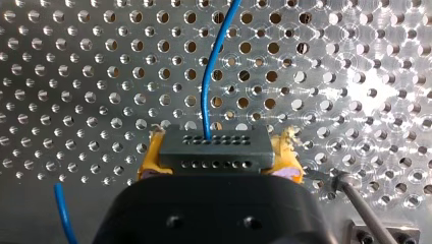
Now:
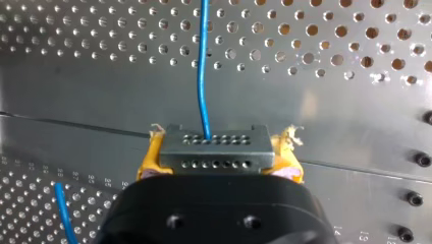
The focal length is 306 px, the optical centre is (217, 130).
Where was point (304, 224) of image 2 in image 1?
on the gripper
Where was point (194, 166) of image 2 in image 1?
moved
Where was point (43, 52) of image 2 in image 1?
out of view
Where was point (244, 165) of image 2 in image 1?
moved
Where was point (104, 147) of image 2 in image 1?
out of view
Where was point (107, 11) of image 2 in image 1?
out of view
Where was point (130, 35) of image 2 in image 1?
out of view
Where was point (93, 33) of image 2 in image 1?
out of view
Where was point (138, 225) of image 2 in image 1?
on the gripper
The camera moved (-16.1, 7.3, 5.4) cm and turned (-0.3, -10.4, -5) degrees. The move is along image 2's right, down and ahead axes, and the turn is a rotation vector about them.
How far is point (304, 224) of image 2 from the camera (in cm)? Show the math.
Match in image 1: it moves with the camera, so can't triangulate
Estimated depth ≈ 7.4 cm
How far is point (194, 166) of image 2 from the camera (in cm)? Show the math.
Match in image 1: it moved, so can't triangulate
Estimated depth ≈ 11.4 cm
